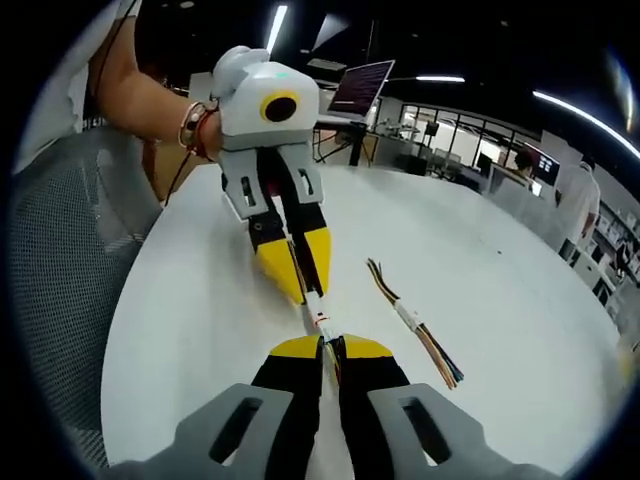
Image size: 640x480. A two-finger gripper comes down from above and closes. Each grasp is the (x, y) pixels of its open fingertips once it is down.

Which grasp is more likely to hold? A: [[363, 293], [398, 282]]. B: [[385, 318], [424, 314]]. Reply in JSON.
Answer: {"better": "B", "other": "slips"}

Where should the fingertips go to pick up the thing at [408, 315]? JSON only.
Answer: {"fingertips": [[399, 328], [422, 315]]}

